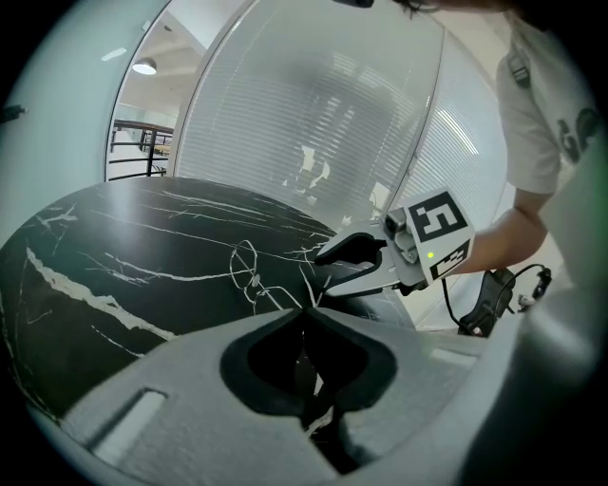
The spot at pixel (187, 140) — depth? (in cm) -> 49.4 centimeters
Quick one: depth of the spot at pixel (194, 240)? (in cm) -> 18.7 centimeters
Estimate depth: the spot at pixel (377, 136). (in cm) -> 52.7 centimeters
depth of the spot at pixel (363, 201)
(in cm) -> 66.2 centimeters
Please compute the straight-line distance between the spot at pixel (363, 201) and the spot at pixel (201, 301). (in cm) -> 71.8 centimeters
